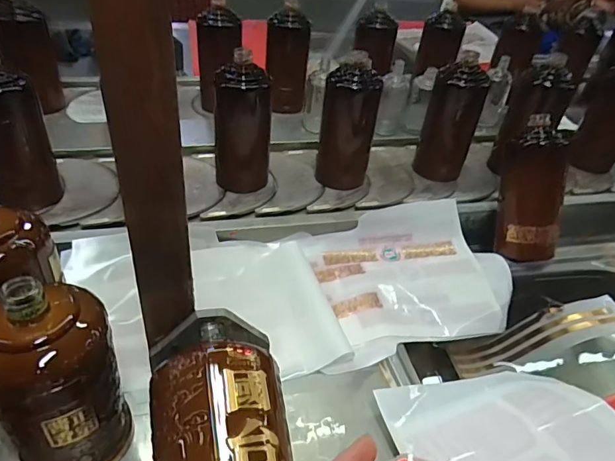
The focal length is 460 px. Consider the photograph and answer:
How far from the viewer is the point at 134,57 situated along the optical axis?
9.64 inches

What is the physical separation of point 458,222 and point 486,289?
0.110 metres

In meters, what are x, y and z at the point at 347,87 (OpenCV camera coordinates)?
(0.055, -0.197, 0.652)

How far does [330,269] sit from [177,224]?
324 millimetres

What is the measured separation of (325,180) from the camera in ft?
2.383

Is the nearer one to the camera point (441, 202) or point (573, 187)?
point (441, 202)

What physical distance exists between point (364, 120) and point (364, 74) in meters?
0.064

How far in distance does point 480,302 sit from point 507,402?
0.509 feet

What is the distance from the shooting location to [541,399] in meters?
0.468

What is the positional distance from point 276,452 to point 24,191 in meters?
0.503

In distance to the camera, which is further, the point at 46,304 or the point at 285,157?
the point at 285,157

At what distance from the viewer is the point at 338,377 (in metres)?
0.478

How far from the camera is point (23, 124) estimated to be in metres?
0.569

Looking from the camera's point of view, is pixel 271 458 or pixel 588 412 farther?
pixel 588 412

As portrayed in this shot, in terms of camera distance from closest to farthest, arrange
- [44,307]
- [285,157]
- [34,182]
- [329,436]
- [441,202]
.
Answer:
1. [44,307]
2. [329,436]
3. [34,182]
4. [441,202]
5. [285,157]

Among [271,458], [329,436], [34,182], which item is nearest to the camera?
[271,458]

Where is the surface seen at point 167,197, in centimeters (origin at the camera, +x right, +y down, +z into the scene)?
(-9.0, -2.1, 29.8)

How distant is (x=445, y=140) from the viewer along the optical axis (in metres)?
0.748

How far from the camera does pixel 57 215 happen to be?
59.8cm

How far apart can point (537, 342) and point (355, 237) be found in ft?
0.910

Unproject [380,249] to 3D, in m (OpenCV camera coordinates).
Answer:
(0.101, 0.027, 0.647)

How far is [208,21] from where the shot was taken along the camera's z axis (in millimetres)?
803

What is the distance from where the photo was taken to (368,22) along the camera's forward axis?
0.870 meters
